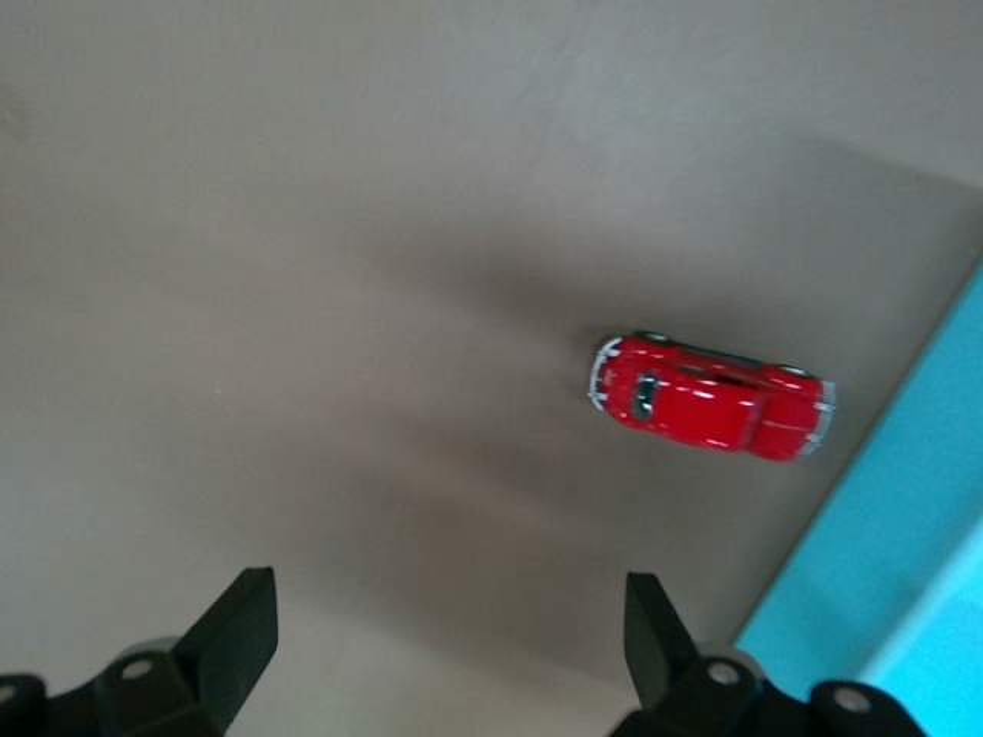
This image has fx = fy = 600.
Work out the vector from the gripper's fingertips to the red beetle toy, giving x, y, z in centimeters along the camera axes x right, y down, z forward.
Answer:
[10.7, -4.6, 9.9]
